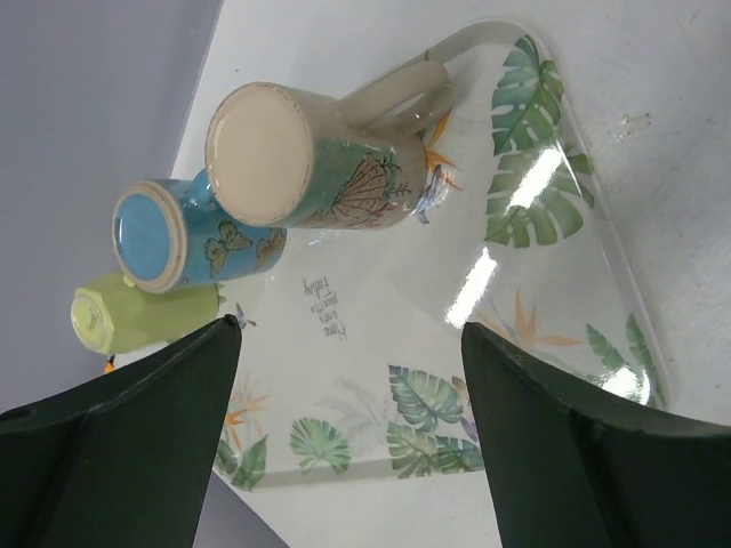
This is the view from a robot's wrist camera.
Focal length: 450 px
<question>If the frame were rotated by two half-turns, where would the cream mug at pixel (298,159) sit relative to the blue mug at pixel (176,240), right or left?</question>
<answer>Right.</answer>
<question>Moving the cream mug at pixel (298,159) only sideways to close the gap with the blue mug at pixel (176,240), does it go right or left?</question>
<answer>Left.</answer>
